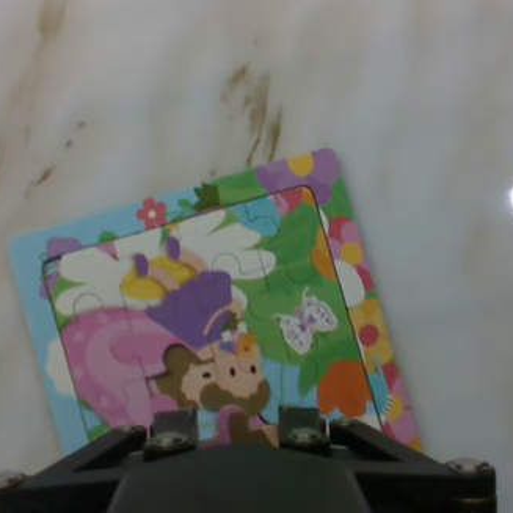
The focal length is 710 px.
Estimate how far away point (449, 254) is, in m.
0.309
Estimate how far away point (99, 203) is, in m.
0.311
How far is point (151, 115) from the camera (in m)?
0.312
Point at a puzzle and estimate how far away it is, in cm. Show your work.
Position in the image: (201, 300)
Opposite edges: (48, 388), (375, 296)
Size in the image = √((375 − 48)² + (388 − 296)²) = 340 px
Actual size ≈ 14.6 cm
Depth = focal length × actual size / size in the image = 710 × 14.6 / 340 = 30.5 cm
